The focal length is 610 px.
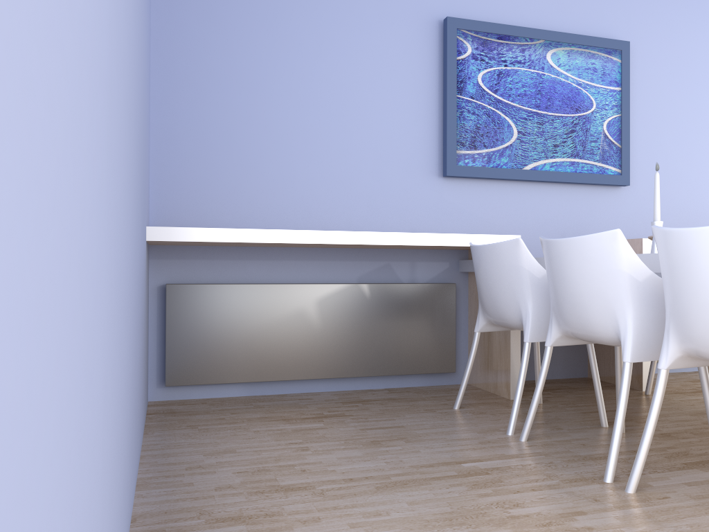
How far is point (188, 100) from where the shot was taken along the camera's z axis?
123 inches

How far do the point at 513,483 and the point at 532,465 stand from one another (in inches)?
8.0

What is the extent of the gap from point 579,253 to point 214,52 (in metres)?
2.12

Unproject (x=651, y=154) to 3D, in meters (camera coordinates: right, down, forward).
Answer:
(1.92, -0.72, 3.97)

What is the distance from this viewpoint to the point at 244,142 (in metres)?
3.20

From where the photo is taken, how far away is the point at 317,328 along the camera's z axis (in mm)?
3229

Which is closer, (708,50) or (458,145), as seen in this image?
(458,145)

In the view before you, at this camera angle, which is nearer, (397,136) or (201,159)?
(201,159)

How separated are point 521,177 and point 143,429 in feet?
8.05

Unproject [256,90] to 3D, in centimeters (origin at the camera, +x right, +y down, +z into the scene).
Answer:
(-51, -92, 322)

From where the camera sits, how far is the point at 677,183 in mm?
4027

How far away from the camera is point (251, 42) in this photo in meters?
3.22

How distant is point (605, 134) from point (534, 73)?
595 millimetres

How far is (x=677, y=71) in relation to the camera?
4031 millimetres

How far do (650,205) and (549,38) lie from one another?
1256 mm

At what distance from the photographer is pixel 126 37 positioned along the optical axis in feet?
4.29

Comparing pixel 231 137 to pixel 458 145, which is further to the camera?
pixel 458 145

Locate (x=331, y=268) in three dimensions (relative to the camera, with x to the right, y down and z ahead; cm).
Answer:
(-13, 1, 334)

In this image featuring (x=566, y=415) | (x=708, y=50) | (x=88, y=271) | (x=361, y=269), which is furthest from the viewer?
(x=708, y=50)

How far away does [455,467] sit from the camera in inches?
80.6

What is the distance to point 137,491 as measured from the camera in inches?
71.3

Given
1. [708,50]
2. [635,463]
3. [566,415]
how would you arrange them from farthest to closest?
[708,50]
[566,415]
[635,463]

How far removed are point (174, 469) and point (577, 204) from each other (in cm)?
286
